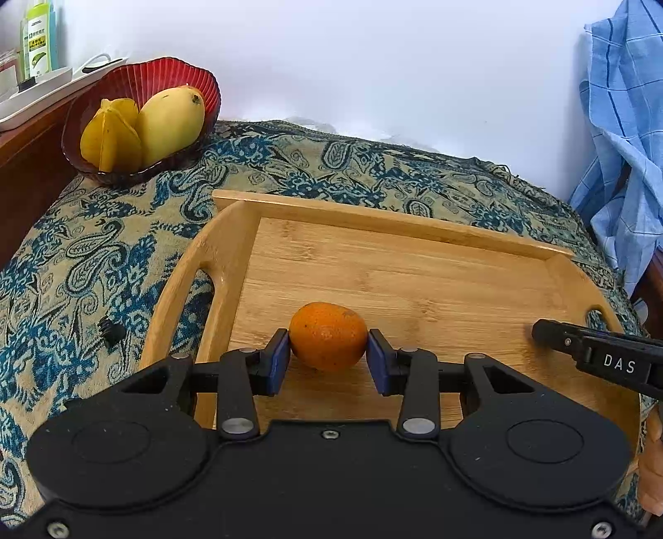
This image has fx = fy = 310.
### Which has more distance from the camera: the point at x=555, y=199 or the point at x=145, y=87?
the point at x=555, y=199

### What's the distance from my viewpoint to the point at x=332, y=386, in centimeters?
about 16.4 cm

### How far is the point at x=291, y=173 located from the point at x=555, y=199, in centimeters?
about 47.8 cm

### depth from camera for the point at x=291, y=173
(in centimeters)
about 32.3 cm

